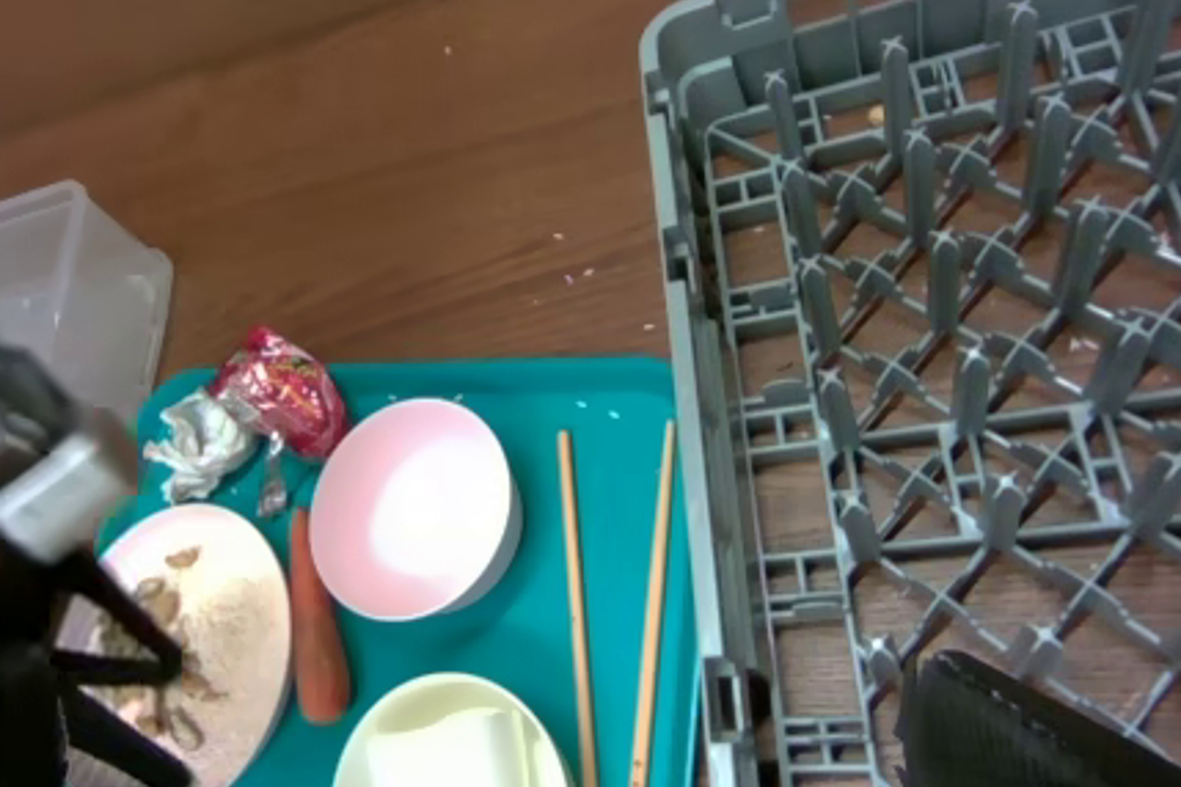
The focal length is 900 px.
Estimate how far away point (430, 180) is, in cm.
63.0
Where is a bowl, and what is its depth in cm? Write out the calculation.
Position in the image: (414, 499)
Opposite edges: (388, 408), (436, 612)
Span in the image = √((436 - 388)² + (612 - 408)²) = 210 px
Actual span ≈ 11.4 cm
Depth = focal length × actual span / span in the image = 900 × 11.4 / 210 = 48.9 cm
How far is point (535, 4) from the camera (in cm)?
65.6
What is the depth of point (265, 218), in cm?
68.9
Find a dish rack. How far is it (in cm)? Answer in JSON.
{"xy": [1099, 474], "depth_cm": 37.2}
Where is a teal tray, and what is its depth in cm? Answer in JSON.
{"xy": [604, 400], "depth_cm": 49.6}
